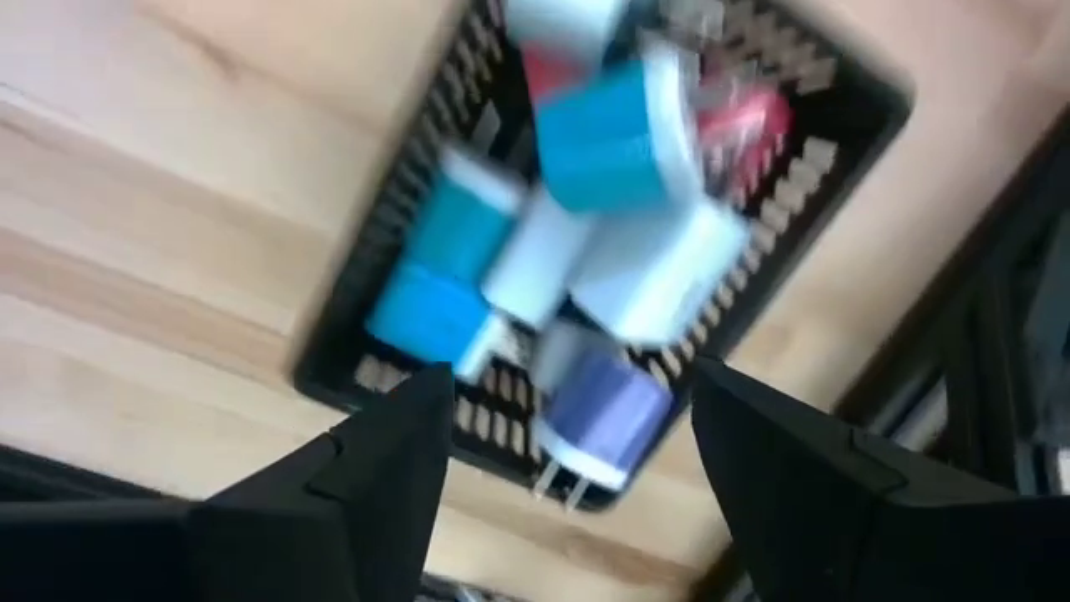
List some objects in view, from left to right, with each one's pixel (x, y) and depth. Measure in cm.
1. blue container: [428, 316]; 16.9 cm
2. blue container: [472, 208]; 16.0 cm
3. white container: [529, 278]; 16.5 cm
4. red object: [545, 74]; 13.7 cm
5. purple spool: [599, 425]; 16.6 cm
6. blue container: [624, 139]; 12.6 cm
7. white container: [646, 276]; 15.1 cm
8. red object: [741, 137]; 14.2 cm
9. black plastic basket: [845, 116]; 14.5 cm

